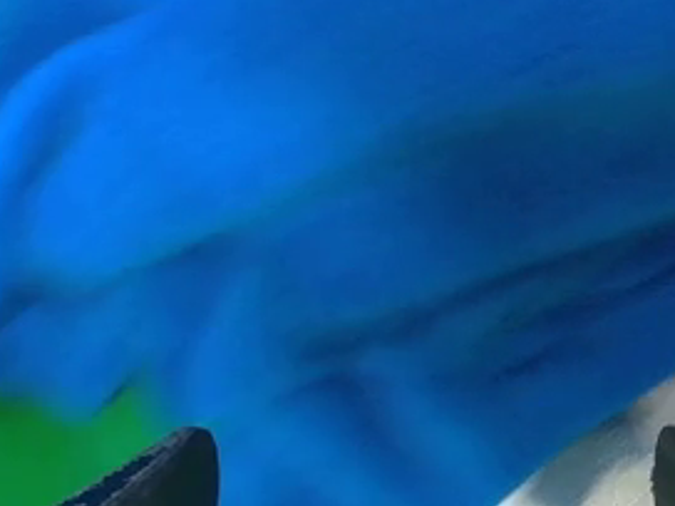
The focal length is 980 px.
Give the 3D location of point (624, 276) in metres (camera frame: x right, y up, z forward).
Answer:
(0.043, -0.003, 0.141)

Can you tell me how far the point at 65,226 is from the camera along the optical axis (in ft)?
0.514

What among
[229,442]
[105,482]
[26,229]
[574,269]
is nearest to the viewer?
[105,482]

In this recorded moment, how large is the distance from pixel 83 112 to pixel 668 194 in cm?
8.6

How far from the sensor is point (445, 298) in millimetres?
150

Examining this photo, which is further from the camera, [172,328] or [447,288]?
[172,328]

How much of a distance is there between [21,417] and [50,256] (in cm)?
8.2

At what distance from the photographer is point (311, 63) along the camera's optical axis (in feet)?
0.437

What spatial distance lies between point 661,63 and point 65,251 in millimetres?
95

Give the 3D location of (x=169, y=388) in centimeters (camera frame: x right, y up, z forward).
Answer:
(-3.2, -2.7, 19.5)

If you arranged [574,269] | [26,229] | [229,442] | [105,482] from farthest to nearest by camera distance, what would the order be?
[229,442], [26,229], [574,269], [105,482]

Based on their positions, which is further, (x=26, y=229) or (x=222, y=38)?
(x=26, y=229)

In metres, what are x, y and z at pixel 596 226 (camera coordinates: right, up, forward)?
(0.036, 0.004, 0.134)

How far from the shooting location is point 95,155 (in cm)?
15.1

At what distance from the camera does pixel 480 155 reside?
133mm

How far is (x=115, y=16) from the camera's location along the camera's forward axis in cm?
14.1

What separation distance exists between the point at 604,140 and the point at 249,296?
0.072 metres

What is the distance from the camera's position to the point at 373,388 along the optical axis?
176mm

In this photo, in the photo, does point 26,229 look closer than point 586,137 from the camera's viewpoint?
No

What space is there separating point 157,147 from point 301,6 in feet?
0.104

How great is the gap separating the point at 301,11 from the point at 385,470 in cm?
9.0

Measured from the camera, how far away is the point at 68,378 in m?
0.208

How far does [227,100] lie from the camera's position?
14.0cm
